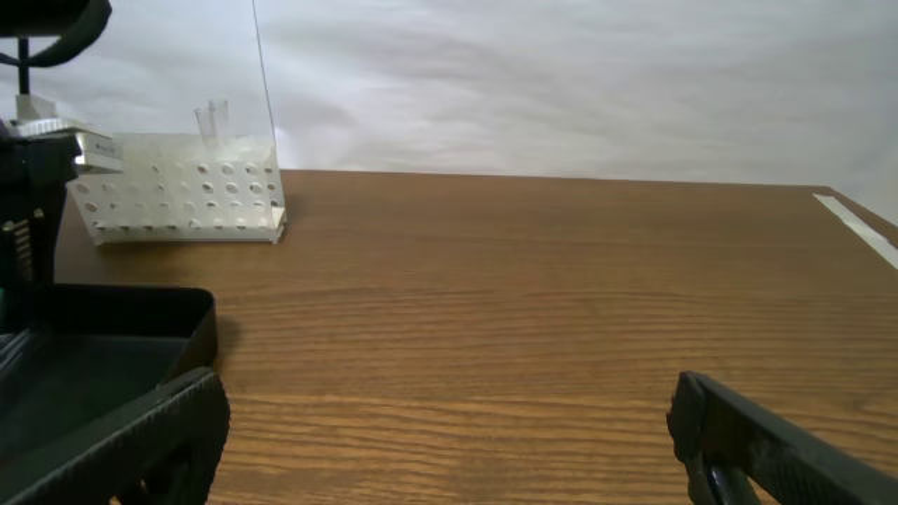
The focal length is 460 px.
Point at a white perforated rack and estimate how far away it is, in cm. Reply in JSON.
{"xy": [211, 198], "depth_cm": 43.7}
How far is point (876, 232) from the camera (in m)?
0.53
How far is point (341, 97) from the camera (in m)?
0.58
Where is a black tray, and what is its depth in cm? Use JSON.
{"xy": [117, 338], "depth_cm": 34.0}
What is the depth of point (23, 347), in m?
0.33
